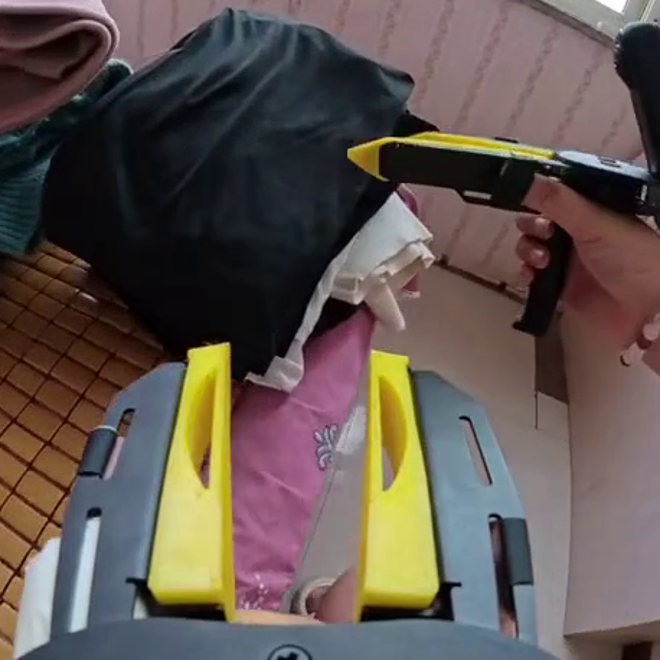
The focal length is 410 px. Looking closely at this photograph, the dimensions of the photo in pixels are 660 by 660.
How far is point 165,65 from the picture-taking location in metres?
0.307

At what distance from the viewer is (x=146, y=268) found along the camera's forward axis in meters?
0.282

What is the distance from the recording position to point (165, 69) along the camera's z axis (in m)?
0.306

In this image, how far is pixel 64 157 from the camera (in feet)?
0.854

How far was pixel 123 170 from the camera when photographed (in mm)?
267

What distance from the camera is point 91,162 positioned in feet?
0.857

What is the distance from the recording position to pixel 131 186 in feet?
0.882
